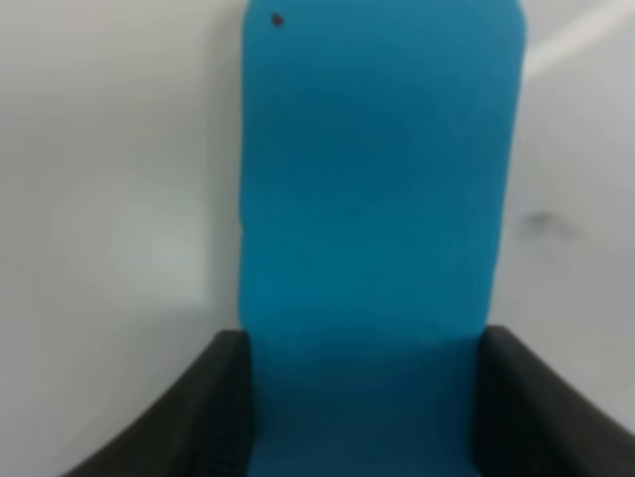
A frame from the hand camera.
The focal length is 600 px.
Seen from the camera, the spot at pixel (193, 242) lies at a depth of 13 centimetres.
From where the picture was taken, the spot at pixel (260, 212) is about 13 centimetres away.
From the viewpoint of this photo, the spot at pixel (472, 336) is 13 centimetres away.
From the lens, the spot at pixel (229, 339) is about 12 centimetres away.
